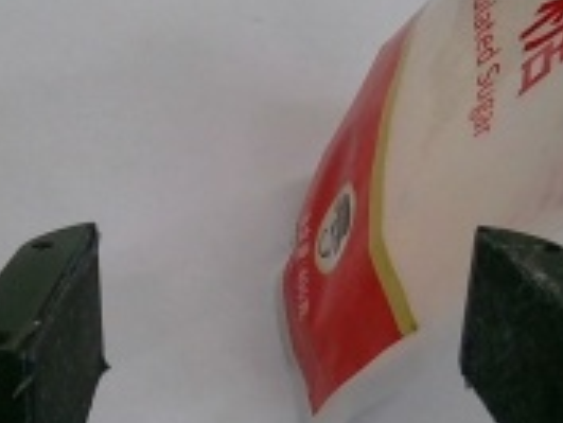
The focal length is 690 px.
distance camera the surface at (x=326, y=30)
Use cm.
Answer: about 27.2cm
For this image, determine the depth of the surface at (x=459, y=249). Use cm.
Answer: about 11.2cm
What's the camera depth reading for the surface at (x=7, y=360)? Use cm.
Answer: about 6.9cm
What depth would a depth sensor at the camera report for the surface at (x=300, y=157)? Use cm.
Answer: about 23.0cm
